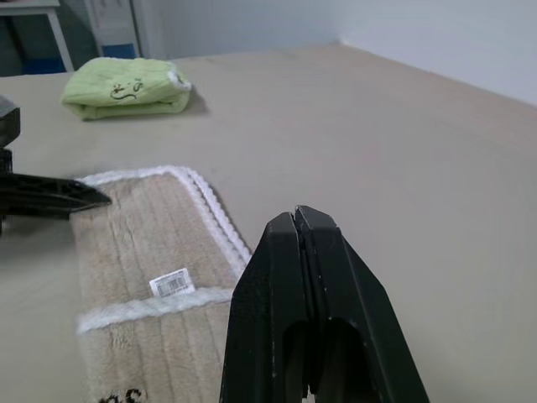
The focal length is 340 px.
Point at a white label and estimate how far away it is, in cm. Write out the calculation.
Pixel: (174, 283)
Endpoints: (153, 292), (189, 279)
Apparent span = √((189 − 153)² + (292 − 279)²) = 38 px
Physical span ≈ 2.4 cm
Distance from the camera = focal length × physical span ÷ apparent span = 340 × 2.4 ÷ 38 = 21.5 cm
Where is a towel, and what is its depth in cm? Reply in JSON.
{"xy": [109, 86], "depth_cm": 44.4}
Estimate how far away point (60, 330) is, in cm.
18.8
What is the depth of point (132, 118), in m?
0.454
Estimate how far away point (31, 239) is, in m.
0.250
